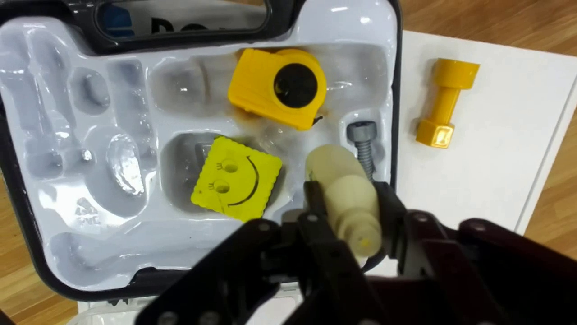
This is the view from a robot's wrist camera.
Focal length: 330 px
After a quarter turn counterclockwise, is the grey screw near (361, 130) below or above the yellow sponge?
above
If you extend the line from the yellow sponge through the grey screw near (361, 130) beyond the grey screw near (361, 130), does it keep heading left or right horizontally?
right
